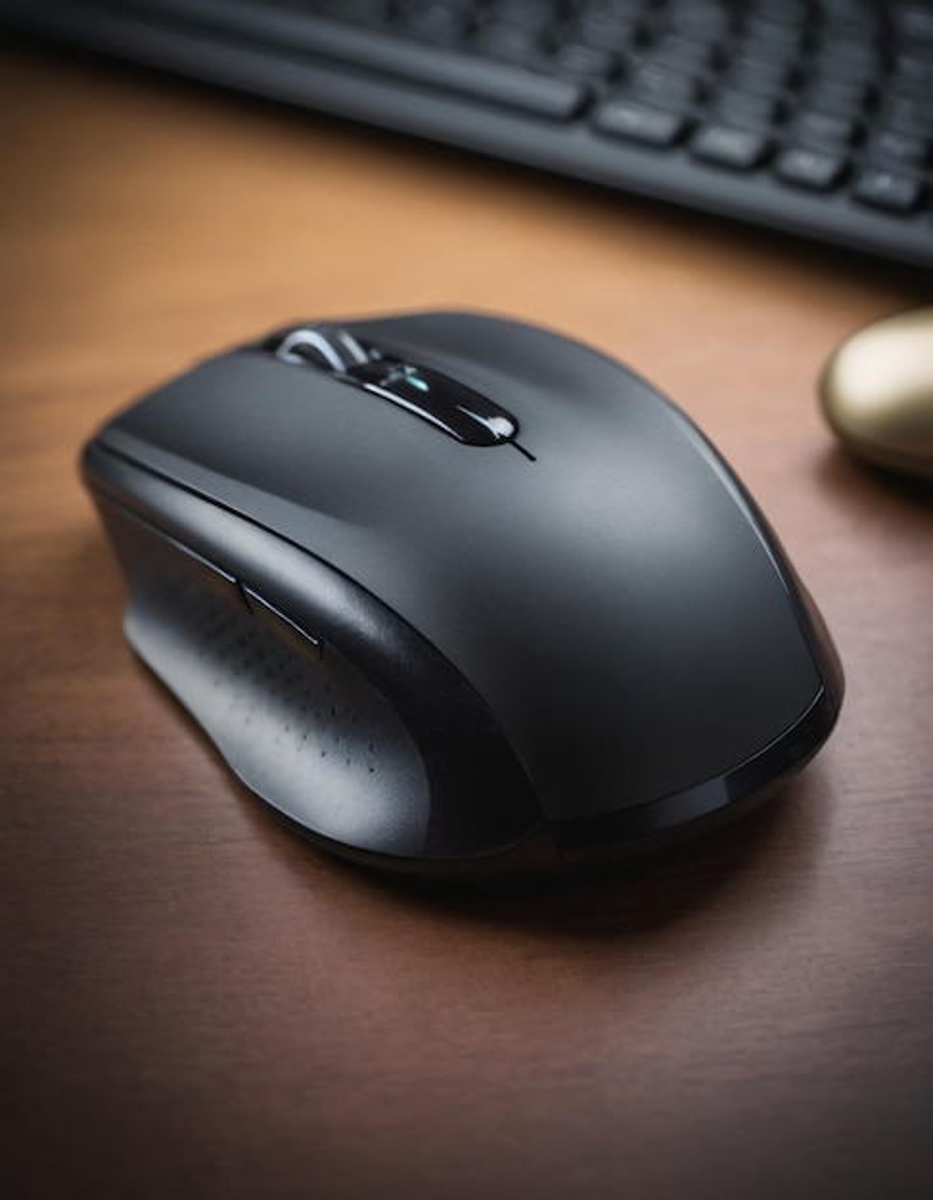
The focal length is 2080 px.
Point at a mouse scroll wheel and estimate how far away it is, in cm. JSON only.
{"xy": [322, 347], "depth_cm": 29.6}
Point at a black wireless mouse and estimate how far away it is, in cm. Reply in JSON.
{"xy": [462, 595], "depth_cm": 25.0}
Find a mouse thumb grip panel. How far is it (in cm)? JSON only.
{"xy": [309, 685], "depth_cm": 26.3}
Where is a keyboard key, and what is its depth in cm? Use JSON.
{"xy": [638, 121], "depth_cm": 35.5}
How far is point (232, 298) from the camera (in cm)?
36.0
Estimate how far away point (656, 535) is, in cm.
25.9
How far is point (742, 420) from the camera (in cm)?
33.0
